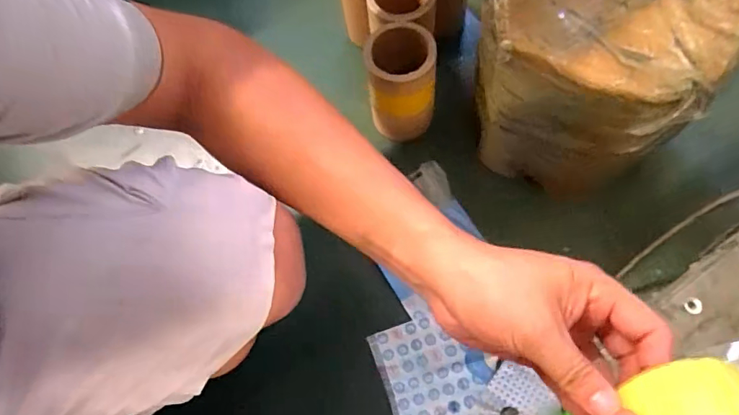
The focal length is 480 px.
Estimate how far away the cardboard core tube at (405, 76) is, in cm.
70.2
